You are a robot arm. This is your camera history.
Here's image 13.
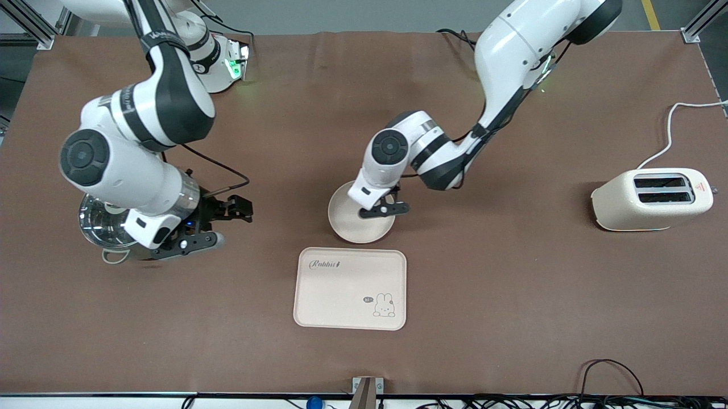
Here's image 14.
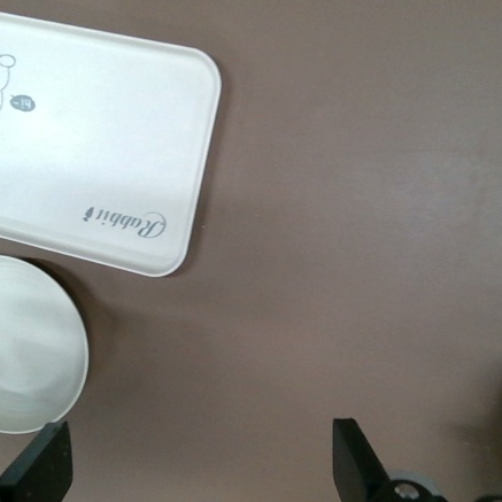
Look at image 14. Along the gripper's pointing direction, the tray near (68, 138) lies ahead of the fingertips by 30.8 centimeters.
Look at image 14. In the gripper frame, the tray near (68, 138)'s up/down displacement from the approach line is 15.5 centimeters up.
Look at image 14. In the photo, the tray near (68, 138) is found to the left of the gripper.
